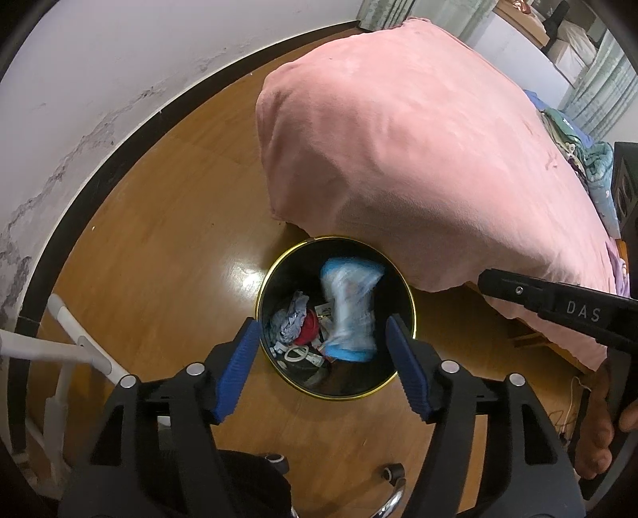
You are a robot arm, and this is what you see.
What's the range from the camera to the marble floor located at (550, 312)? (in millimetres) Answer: marble floor not found
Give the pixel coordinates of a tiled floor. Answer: not in the image
How far back from the lens is the pink-covered bed located at (398, 138)? (in millimetres) Answer: 275 millimetres
depth of the point at (317, 49)
(in millimetres) Answer: 328 millimetres
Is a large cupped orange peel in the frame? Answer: nope
What's the distance from my viewpoint to the point at (277, 356)? (in millimetres) Answer: 538 millimetres
I'd like the distance from the camera to the wooden floor located at (160, 246). (in millimetres) Answer: 564 millimetres
